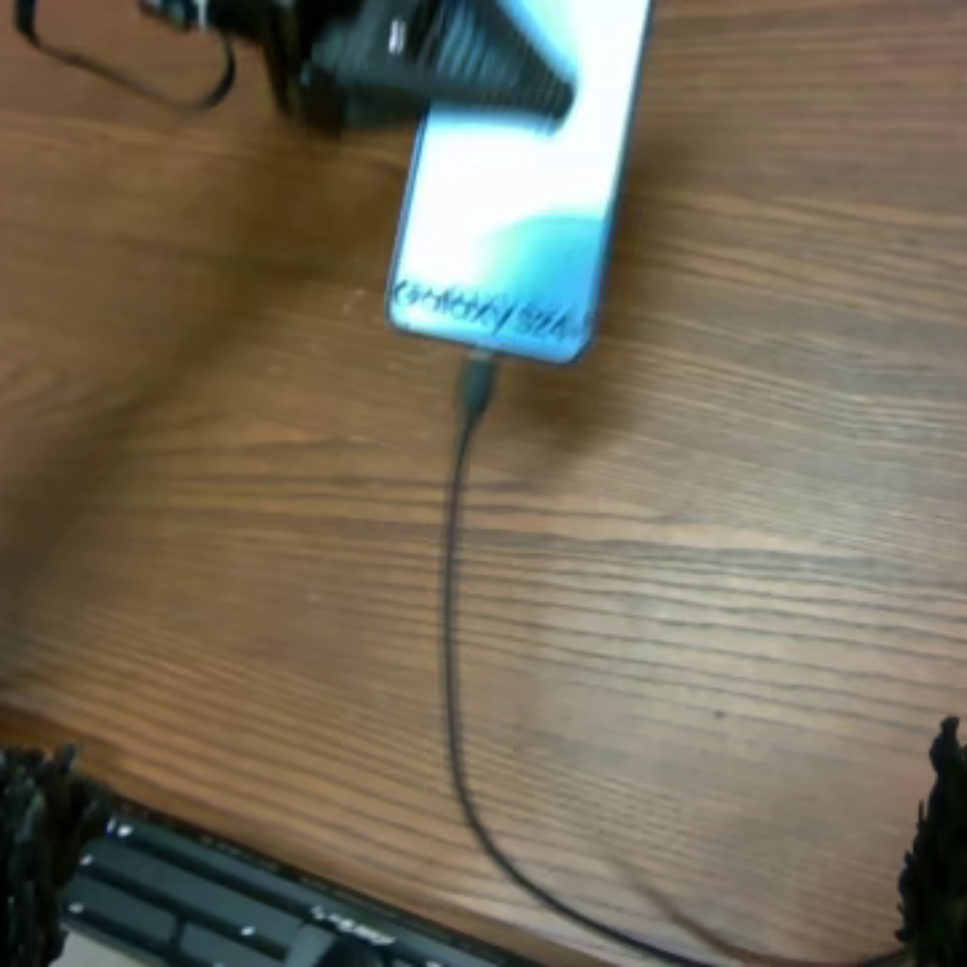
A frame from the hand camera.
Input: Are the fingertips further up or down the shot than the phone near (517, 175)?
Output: Down.
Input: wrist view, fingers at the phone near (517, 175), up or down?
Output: Up.
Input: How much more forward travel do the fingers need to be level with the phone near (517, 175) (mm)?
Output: 251mm.
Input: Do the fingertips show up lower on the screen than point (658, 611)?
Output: Yes.
